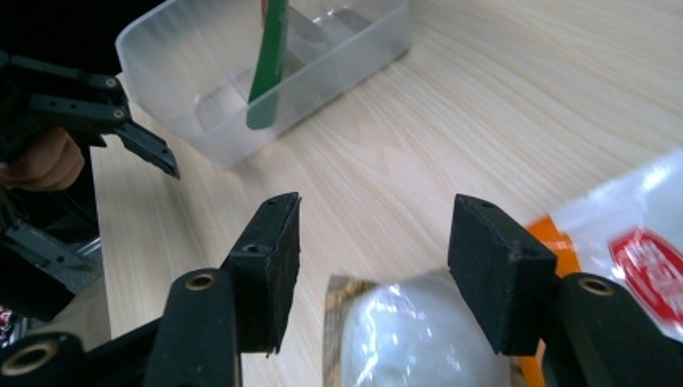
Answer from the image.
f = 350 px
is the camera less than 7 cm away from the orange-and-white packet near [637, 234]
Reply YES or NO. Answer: NO
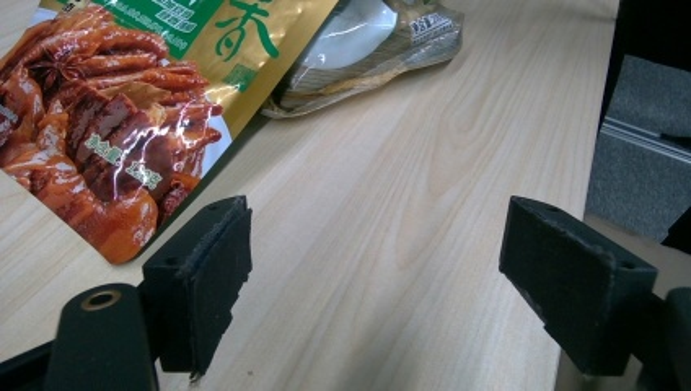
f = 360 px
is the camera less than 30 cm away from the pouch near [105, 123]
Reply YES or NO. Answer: YES
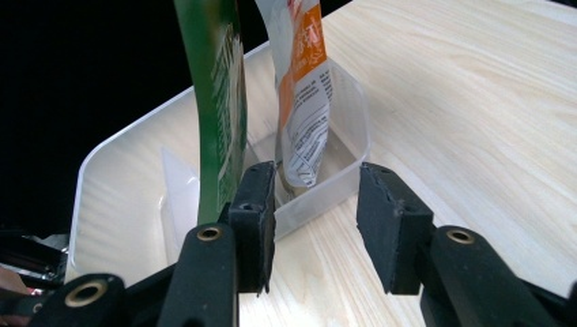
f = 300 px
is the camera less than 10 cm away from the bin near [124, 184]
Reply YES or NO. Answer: NO
